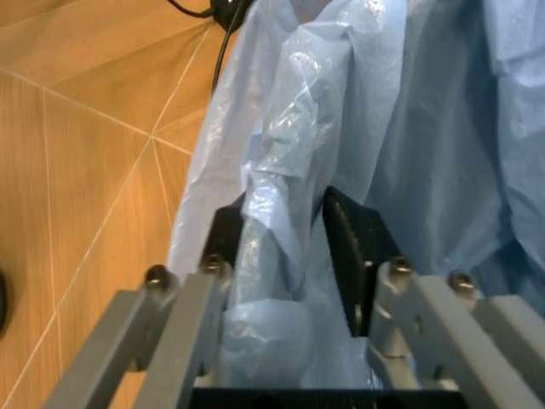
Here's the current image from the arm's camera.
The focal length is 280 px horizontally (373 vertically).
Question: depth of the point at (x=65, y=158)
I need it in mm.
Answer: 354mm

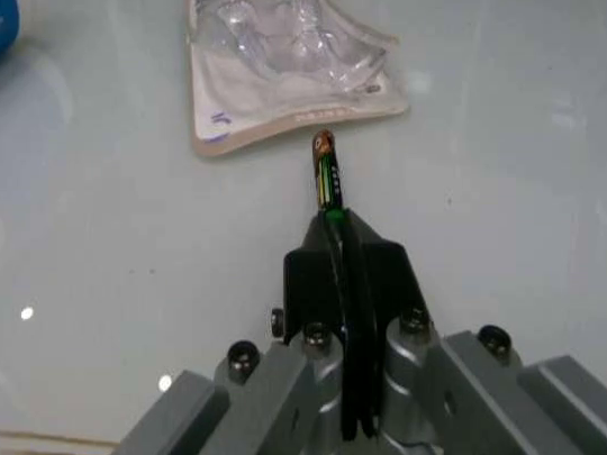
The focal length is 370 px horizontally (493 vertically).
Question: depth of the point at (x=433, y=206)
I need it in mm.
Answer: 133mm

